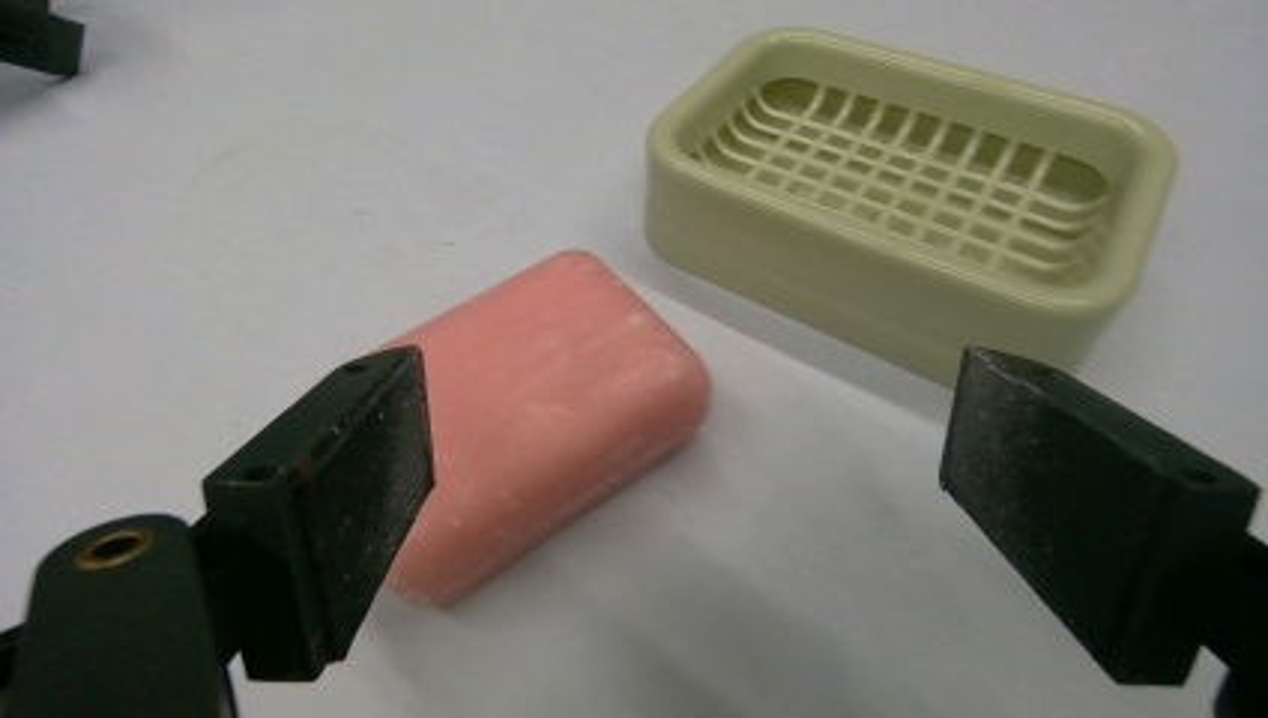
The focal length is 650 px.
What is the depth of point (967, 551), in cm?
13.6
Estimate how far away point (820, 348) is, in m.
0.171
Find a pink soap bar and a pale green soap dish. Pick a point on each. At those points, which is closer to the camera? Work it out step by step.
Pink soap bar: at (566, 375), depth ≈ 13.5 cm
Pale green soap dish: at (910, 195), depth ≈ 17.9 cm
Compare the depths: 13.5 < 17.9
Closer to the camera: pink soap bar
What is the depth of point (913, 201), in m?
0.179
